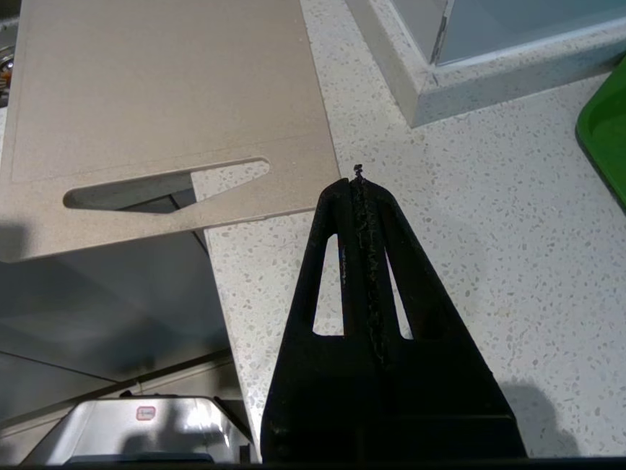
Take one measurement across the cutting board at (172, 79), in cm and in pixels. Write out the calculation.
True size ≈ 24.6 cm
Edges: (8, 108), (311, 55)
Apparent size = √((311 - 8)² + (108 - 55)²) = 308 px
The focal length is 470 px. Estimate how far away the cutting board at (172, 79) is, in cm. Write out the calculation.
Depth = focal length · true size / apparent size = 470 · 24.6 / 308 = 37.5 cm
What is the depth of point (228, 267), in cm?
31.1
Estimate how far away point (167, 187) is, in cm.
34.4
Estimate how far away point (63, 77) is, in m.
0.380
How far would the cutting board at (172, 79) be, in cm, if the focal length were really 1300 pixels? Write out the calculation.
Depth = focal length · true size / apparent size = 1300 · 24.6 / 308 = 103.8 cm
